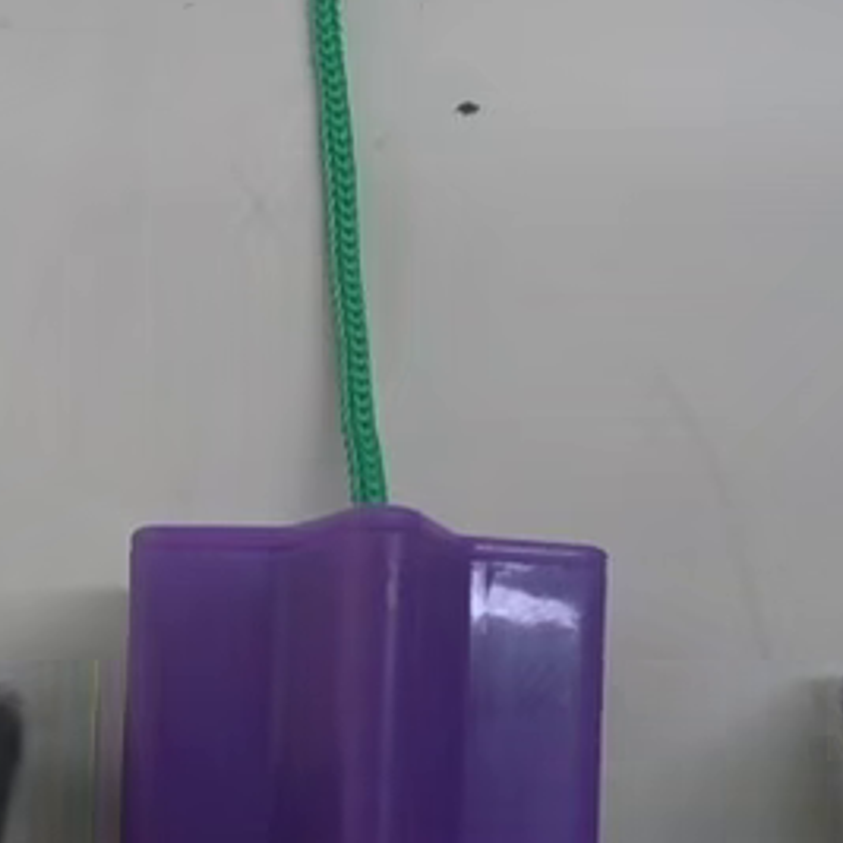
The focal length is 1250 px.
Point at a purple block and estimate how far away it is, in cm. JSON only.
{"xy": [361, 686], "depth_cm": 7.7}
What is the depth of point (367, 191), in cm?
11.1
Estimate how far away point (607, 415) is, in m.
0.11
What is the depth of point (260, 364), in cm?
10.8
